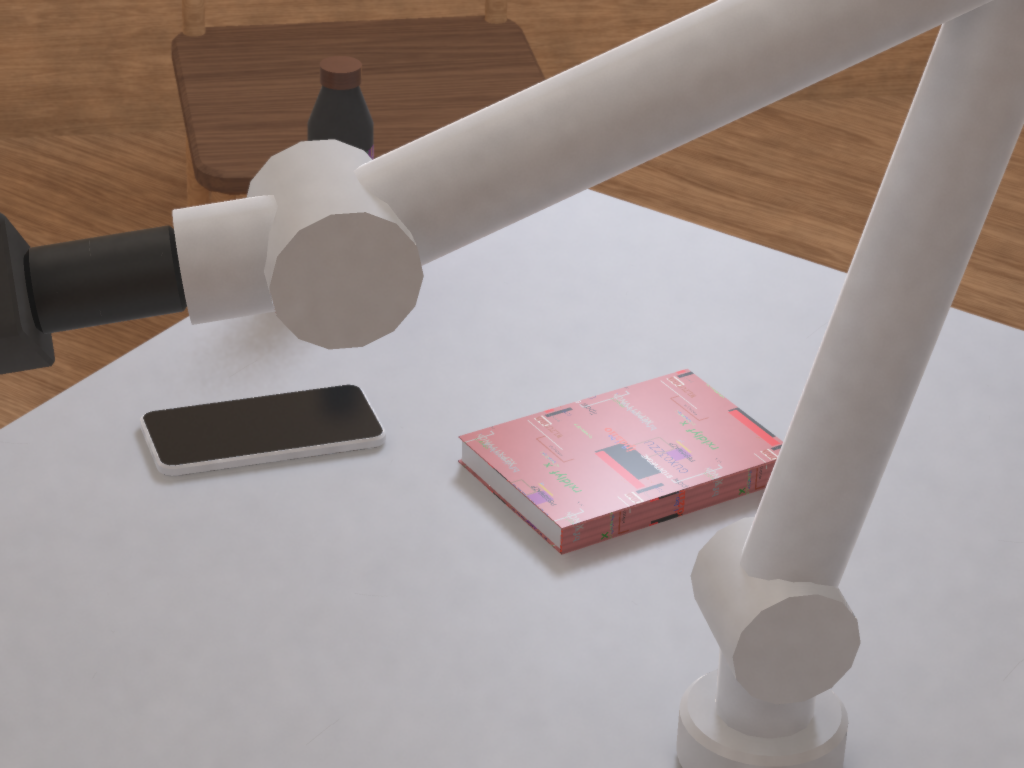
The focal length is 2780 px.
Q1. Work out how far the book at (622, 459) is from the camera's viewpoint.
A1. approximately 5.8 feet

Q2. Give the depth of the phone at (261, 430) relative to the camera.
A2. approximately 6.0 feet

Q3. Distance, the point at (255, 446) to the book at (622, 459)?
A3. approximately 0.8 feet

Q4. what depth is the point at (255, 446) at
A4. approximately 5.9 feet

